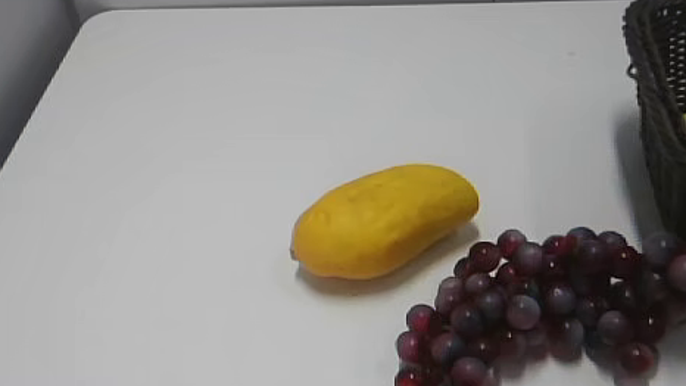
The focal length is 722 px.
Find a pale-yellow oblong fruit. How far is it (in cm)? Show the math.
Position in the image: (386, 219)
Endpoints: (300, 263), (465, 179)
Size in the image = sqrt((465 - 300)^2 + (263 - 179)^2) = 185 px
Real size ≈ 11.3 cm
Distance from the camera = focal length * real size / size in the image = 722 * 11.3 / 185 = 44.1 cm
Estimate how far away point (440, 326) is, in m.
0.38
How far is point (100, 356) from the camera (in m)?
0.40
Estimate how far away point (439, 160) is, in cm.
52.5
